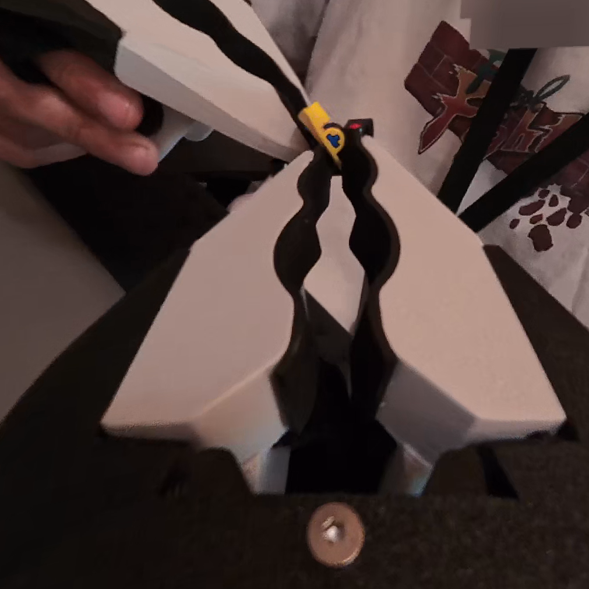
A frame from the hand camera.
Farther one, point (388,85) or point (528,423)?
point (388,85)

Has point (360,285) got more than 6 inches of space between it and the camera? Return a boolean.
true

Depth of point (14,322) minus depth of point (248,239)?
4.9 inches

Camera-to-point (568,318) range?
3.1 inches

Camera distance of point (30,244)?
10.0 inches

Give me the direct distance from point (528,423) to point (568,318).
0.9 inches

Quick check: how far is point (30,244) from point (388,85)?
8.9 inches

